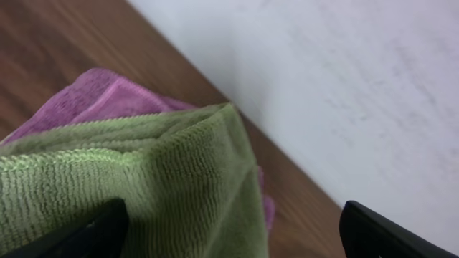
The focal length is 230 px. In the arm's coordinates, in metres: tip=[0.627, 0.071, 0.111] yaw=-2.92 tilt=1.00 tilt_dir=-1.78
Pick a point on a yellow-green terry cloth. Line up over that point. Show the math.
Yellow-green terry cloth: at (75, 174)
Where the gripper would land: (150, 220)
Error right in the image: about -0.056 m
Error up in the image: about 0.012 m
Image right, in the arm's axes = (cos(yaw), sin(yaw)) = (cos(-2.92), sin(-2.92)) = (-0.976, -0.220)
Image up, in the arm's axes = (-sin(yaw), cos(yaw)) = (0.220, -0.976)
Move = error right * image right + error up * image up = -0.056 * (-0.976, -0.220) + 0.012 * (0.220, -0.976) = (0.057, 0.001) m
Target = tip + move = (0.627, 0.071) + (0.057, 0.001) = (0.684, 0.072) m
Distance to move = sqrt(0.057^2 + 0.001^2) = 0.057 m
Already lined up (within 0.02 m)? 0.057 >= 0.02, so no
